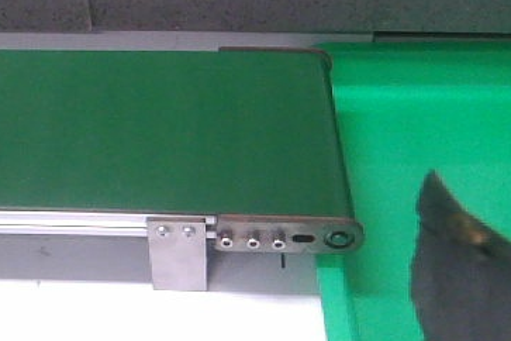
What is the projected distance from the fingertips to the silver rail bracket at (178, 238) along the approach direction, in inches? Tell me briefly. Around 9.4 inches forward.
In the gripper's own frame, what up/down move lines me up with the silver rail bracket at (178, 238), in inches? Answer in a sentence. It's 6.2 inches down.
